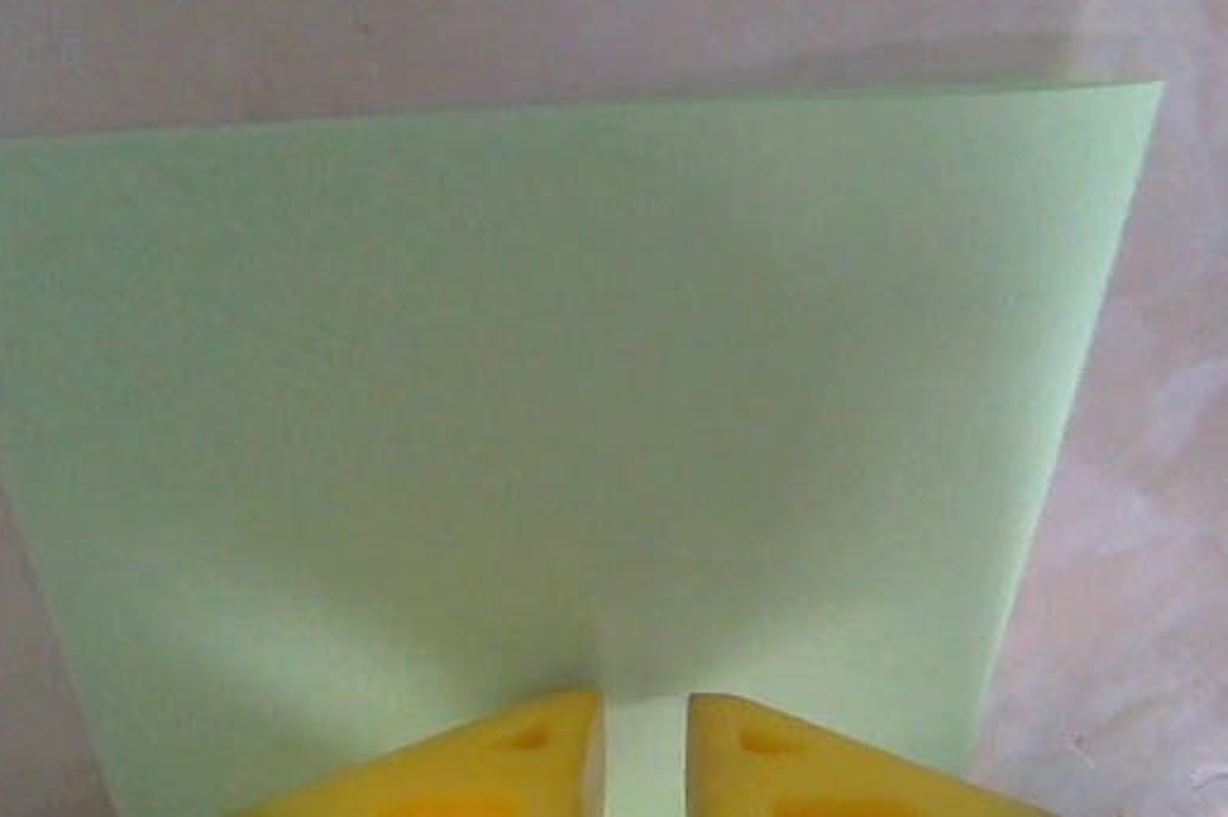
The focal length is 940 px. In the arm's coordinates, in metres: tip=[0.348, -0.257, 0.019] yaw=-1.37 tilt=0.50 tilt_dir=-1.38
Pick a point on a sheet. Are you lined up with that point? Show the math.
Sheet: at (533, 412)
Where the gripper would land: (626, 708)
Offset right in the image ≈ -0.010 m
Offset up in the image ≈ 0.037 m
Image right, in the arm's axes = (cos(yaw), sin(yaw)) = (cos(-1.37), sin(-1.37)) = (0.199, -0.980)
Image up, in the arm's axes = (-sin(yaw), cos(yaw)) = (0.980, 0.199)
Move = offset right × image right + offset up × image up = -0.010 × (0.199, -0.980) + 0.037 × (0.980, 0.199) = (0.034, 0.017) m
Goal = tip + move = (0.348, -0.257) + (0.034, 0.017) = (0.382, -0.240) m
Distance to move = √(0.034² + 0.017²) = 0.038 m
Lined up (within 0.02 m)? 0.038 ≥ 0.02, so no
